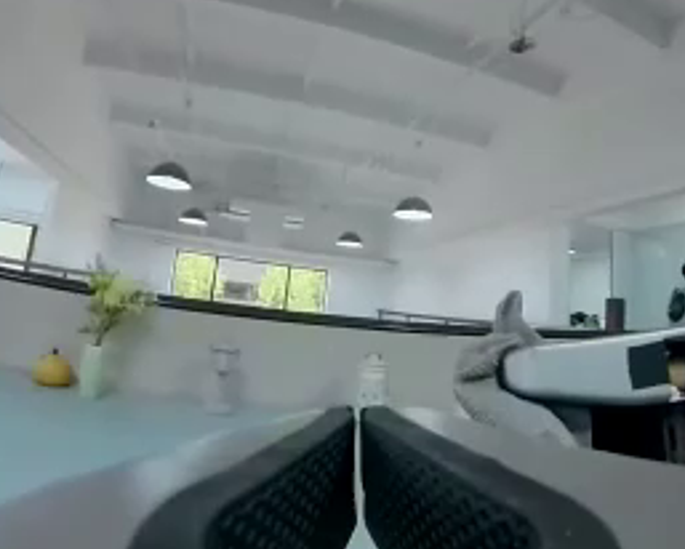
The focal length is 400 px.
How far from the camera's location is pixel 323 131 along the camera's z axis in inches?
211.49

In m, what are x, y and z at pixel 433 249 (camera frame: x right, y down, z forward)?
(1.300, -0.349, 5.695)

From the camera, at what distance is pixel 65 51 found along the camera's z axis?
132.64 inches

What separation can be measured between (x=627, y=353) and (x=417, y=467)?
4.82 inches

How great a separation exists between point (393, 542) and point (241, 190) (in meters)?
5.856

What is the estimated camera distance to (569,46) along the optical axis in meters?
3.224

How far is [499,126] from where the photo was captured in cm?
503.2

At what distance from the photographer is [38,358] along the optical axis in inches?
36.44

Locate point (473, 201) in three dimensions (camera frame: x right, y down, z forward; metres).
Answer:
(1.879, -1.027, 5.544)

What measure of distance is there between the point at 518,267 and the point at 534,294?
15.92 inches

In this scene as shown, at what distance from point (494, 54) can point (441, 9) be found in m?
0.724

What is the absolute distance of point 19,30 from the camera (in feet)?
8.322

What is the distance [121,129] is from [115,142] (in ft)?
1.171

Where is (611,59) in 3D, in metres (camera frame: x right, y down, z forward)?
(2.717, -2.072, 3.208)

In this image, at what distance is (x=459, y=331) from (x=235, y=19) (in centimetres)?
371.3

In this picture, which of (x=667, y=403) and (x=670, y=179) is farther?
(x=670, y=179)

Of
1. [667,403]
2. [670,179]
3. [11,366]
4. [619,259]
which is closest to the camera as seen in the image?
[667,403]

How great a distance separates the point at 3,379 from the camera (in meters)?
0.807

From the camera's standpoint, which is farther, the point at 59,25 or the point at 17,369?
the point at 59,25

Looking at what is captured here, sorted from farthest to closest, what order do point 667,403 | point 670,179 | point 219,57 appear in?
point 219,57, point 670,179, point 667,403

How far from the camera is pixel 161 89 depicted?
445.7 centimetres

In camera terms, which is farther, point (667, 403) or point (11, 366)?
point (11, 366)

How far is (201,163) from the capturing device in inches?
217.37
